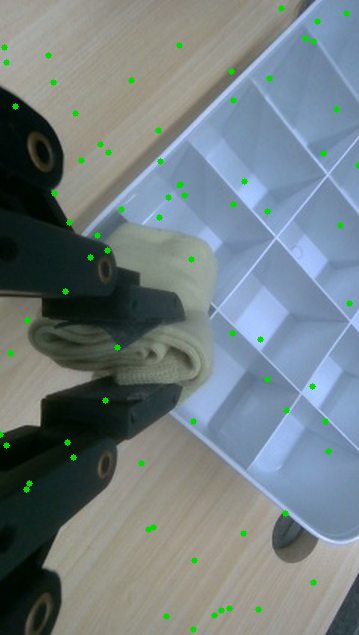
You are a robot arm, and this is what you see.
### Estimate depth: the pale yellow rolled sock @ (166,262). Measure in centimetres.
Close to 12.7 cm.

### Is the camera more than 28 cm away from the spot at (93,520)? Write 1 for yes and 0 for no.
0

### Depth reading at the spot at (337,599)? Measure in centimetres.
It's about 28.3 cm away.

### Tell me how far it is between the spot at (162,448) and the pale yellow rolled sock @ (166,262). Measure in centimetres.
Close to 16.3 cm.

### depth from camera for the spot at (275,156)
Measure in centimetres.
Roughly 23.3 cm from the viewpoint.

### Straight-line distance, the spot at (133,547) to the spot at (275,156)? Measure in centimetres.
~29.8 cm

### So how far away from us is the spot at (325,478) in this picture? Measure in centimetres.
It's 23.2 cm away.

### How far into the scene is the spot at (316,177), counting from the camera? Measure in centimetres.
That's 22.3 cm.

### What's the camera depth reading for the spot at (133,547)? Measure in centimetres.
Somewhere near 23.1 cm.

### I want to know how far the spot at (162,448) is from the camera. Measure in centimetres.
23.9 cm or so.

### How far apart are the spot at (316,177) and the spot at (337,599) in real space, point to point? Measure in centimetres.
Best guess: 35.1 cm.

